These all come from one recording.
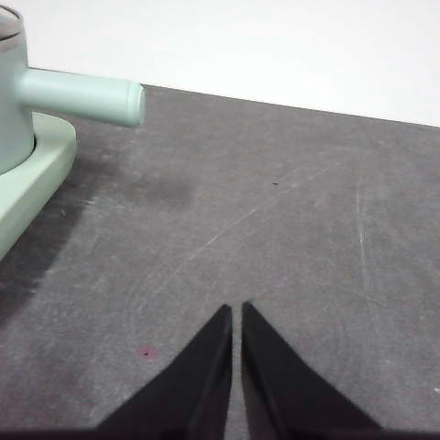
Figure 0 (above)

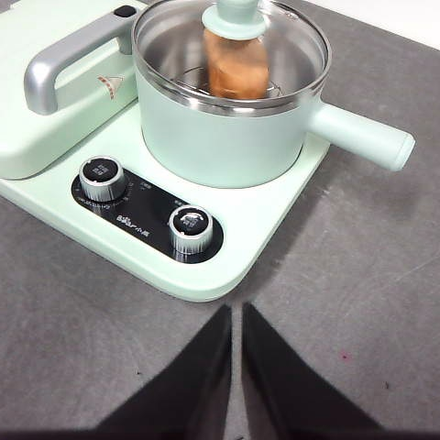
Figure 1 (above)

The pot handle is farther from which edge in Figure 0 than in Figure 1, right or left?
Right
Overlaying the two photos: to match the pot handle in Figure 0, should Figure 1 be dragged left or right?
Left
